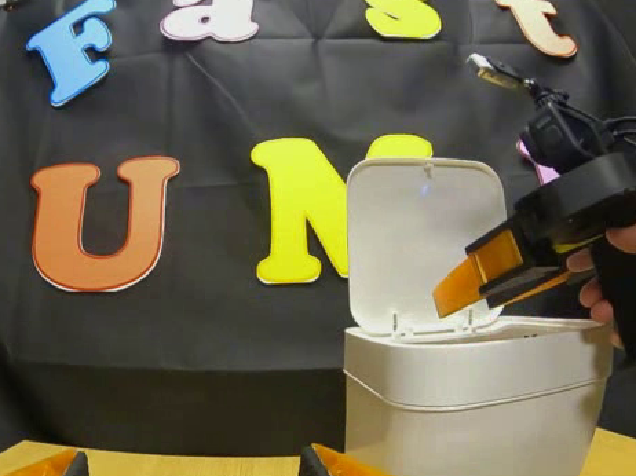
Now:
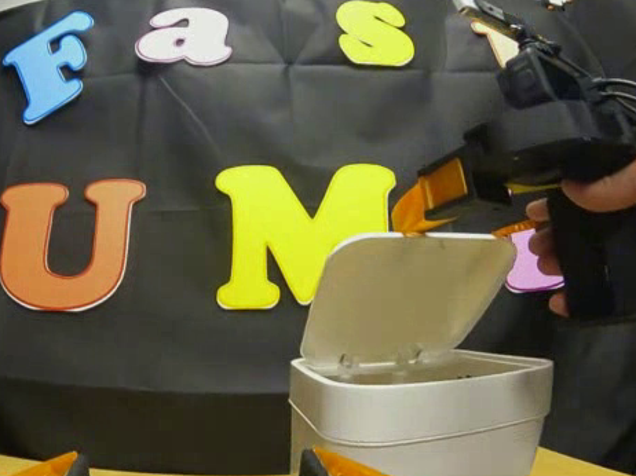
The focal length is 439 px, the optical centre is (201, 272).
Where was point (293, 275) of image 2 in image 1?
[334, 248]
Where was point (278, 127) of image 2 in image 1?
[310, 100]
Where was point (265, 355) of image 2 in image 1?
[308, 330]
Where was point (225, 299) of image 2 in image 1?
[265, 274]
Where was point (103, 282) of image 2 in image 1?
[140, 261]
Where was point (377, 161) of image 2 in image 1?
[412, 131]
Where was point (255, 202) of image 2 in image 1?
[292, 175]
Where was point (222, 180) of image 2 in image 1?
[257, 154]
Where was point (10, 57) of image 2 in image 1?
[33, 41]
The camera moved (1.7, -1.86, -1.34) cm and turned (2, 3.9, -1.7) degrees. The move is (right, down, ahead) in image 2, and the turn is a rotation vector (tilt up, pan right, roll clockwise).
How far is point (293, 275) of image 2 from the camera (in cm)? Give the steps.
Same point in image 1: (334, 248)
Lens distortion: small
Corrected for the turn = (334, 248) rotated by (-2, -3.9, 1.7) degrees = (302, 267)
Disparity in x = 302 - 293 = 9 px, too small to triangulate
Depth ≈ 73.6 cm
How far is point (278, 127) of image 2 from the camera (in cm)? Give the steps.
Same point in image 1: (310, 100)
Lens distortion: too large to triangulate
Depth ≈ 78.0 cm
